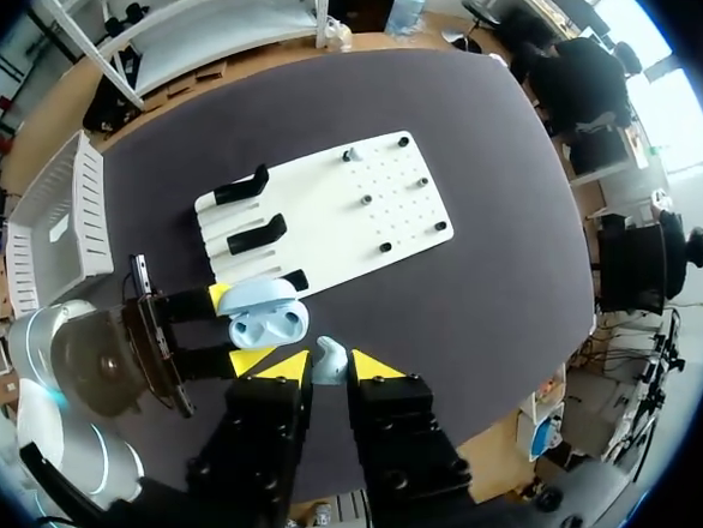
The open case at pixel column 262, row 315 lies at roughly 14.4 cm from the camera.
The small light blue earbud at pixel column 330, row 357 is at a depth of 10.0 cm.
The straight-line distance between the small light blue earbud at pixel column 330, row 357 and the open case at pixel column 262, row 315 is 6.3 cm.
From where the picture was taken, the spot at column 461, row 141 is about 33.2 cm away.
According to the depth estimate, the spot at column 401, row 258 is 30.1 cm from the camera.
